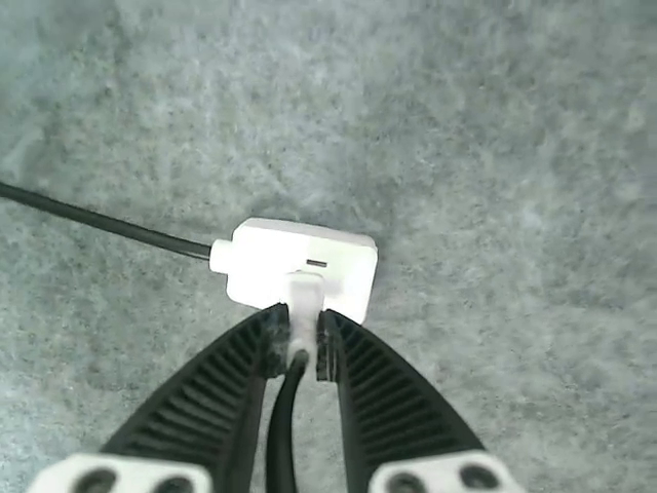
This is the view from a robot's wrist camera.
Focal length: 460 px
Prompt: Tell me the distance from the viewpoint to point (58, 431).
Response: approx. 207 mm

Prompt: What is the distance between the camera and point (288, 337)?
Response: approx. 121 mm

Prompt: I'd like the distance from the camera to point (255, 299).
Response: approx. 167 mm

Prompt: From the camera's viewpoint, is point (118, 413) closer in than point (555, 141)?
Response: no

